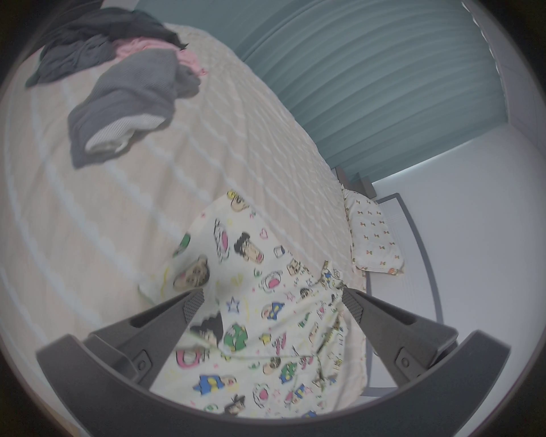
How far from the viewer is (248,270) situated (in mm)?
242

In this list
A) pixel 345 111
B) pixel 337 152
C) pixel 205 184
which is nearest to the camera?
pixel 205 184

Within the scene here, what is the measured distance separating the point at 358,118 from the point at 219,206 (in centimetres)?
140.9

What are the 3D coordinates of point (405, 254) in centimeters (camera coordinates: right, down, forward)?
(91.4, 24.7, 78.2)

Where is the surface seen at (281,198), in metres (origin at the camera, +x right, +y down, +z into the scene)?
(0.027, -0.058, 0.414)

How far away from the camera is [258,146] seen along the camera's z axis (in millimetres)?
420

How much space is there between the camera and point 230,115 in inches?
14.47

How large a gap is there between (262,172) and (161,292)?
0.341 m

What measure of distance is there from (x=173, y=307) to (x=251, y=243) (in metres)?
0.212

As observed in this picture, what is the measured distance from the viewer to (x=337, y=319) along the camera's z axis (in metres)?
0.379

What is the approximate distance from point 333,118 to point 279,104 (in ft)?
2.004

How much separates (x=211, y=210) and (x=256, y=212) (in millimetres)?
110

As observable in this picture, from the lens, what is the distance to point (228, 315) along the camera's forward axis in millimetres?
186

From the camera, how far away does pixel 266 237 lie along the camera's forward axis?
297mm

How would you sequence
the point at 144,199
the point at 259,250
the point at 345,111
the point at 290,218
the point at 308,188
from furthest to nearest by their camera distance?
the point at 345,111, the point at 308,188, the point at 290,218, the point at 259,250, the point at 144,199

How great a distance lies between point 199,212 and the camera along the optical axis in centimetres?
21.9

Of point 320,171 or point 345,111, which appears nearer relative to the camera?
point 320,171

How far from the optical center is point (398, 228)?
91.1cm

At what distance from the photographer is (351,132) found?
1117 millimetres

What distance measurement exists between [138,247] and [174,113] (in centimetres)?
27.1

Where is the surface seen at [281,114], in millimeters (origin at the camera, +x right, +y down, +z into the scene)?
(53, -573, 711)

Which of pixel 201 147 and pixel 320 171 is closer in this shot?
pixel 201 147

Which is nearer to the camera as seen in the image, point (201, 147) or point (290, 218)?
point (201, 147)
